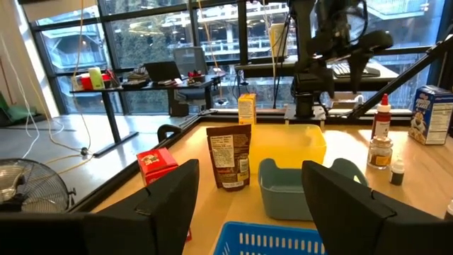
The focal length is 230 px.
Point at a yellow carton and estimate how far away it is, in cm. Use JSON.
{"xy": [248, 99], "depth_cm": 59.5}
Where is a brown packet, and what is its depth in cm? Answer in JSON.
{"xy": [228, 138], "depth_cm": 40.3}
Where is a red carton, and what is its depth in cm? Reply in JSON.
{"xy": [158, 163], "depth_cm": 28.9}
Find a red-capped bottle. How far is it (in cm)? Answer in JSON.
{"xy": [383, 116], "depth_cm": 54.0}
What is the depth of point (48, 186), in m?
1.383
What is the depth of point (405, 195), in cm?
37.7
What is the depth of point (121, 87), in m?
2.219
